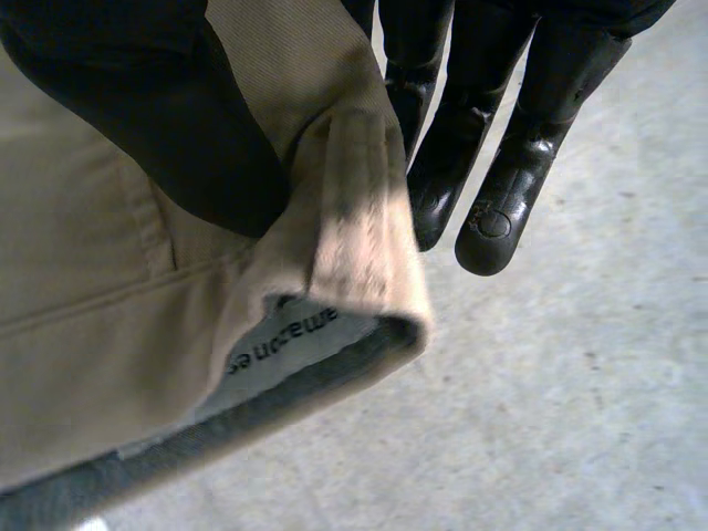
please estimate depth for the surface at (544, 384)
76 cm
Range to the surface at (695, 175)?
84 cm
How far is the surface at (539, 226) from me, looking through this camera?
81 cm
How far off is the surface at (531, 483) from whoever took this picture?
74 cm
